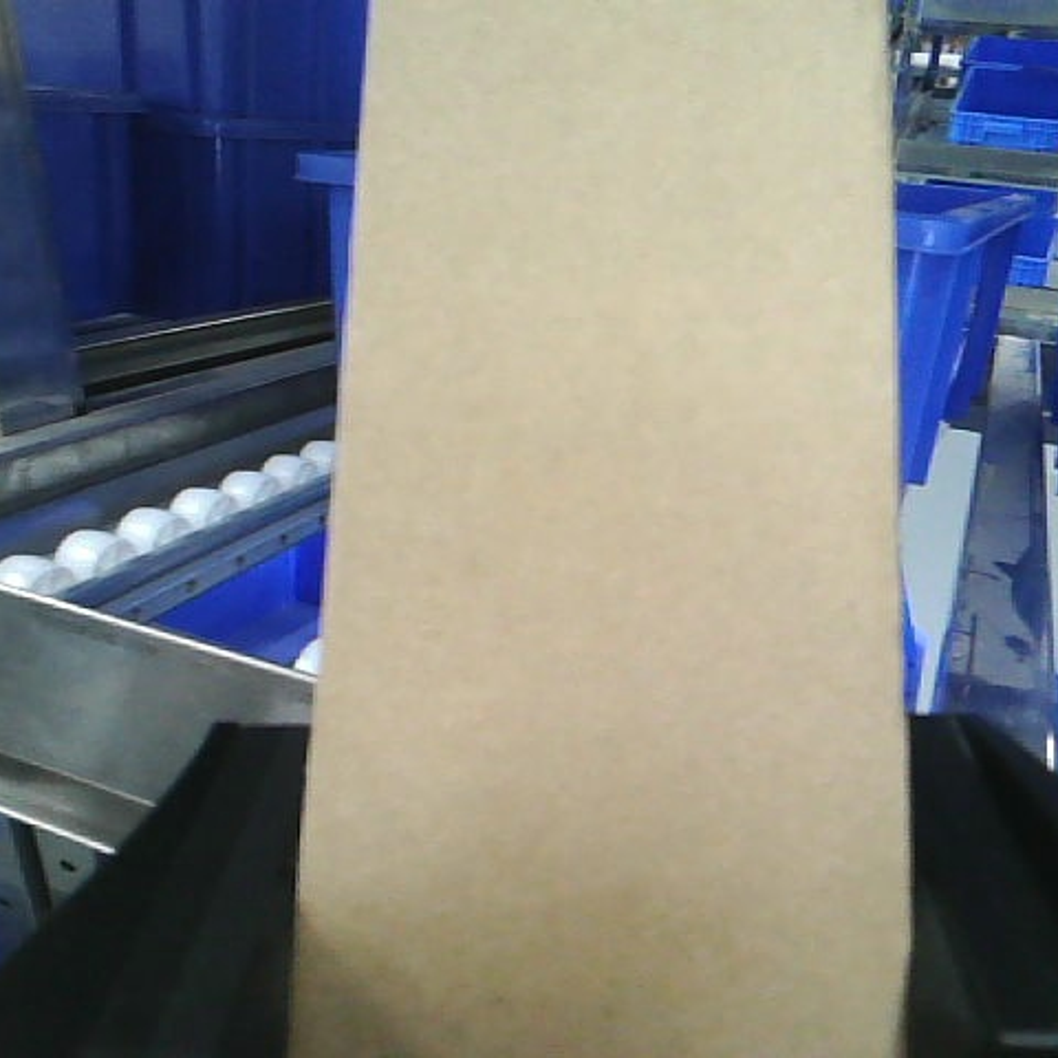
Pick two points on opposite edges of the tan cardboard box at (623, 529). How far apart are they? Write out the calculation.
True size ≈ 4.6 cm
Opposite edges: (331, 529), (898, 529)
Size in pixels = 898 - 331 = 567 px
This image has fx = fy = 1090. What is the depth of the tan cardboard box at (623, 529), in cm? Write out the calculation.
Distance from the camera = focal length * true size / size in pixels = 1090 * 4.6 / 567 = 8.8 cm
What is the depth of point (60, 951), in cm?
7.3
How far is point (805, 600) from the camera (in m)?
0.088
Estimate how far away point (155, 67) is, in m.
0.925
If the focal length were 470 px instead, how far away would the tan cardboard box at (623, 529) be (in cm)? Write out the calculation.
Distance from the camera = focal length * true size / size in pixels = 470 * 4.6 / 567 = 3.8 cm
